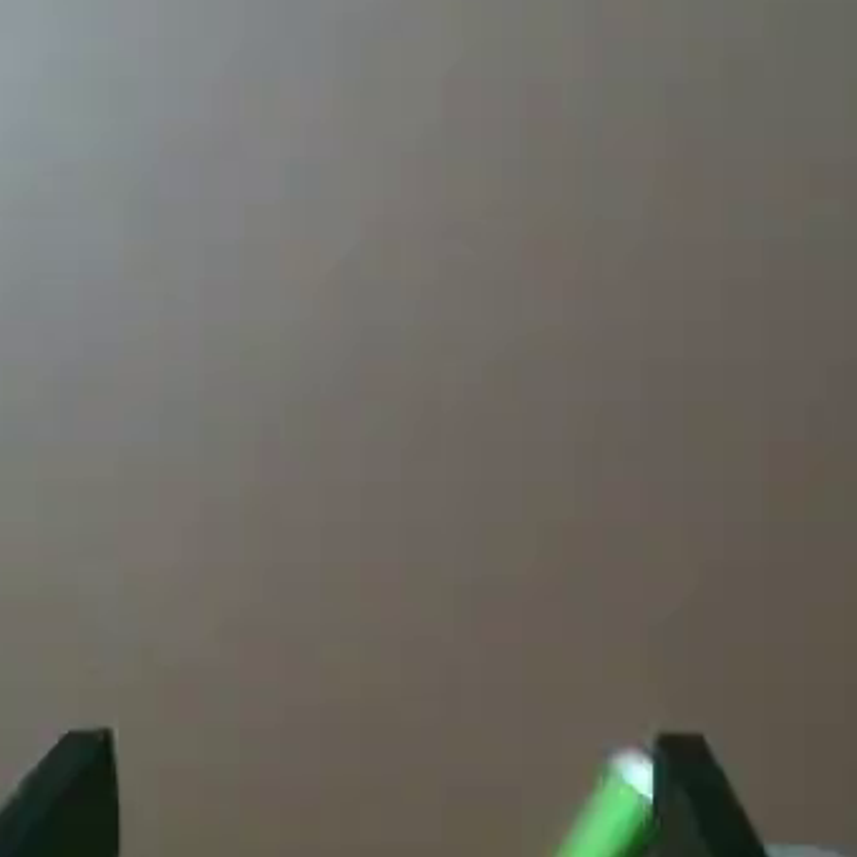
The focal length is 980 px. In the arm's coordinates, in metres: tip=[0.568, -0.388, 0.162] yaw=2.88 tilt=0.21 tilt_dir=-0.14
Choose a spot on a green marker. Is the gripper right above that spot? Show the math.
Green marker: at (606, 843)
Where the gripper would land: (523, 510)
Gap right in the picture ≈ 0.028 m
Gap up in the picture ≈ -0.108 m
Picture right, in the arm's axes = (cos(yaw), sin(yaw)) = (cos(2.88), sin(2.88)) = (-0.966, 0.259)
Picture up, in the arm's axes = (-sin(yaw), cos(yaw)) = (-0.259, -0.966)
Move = gap right · picture right + gap up · picture up = 0.028 · (-0.966, 0.259) + (-0.108) · (-0.259, -0.966) = (0.001, 0.112) m
Target = tip + move = (0.568, -0.388) + (0.001, 0.112) = (0.569, -0.276) m
Distance to move = √(0.001² + 0.112²) = 0.112 m
Lined up (within 0.02 m)? 0.112 ≥ 0.02, so no
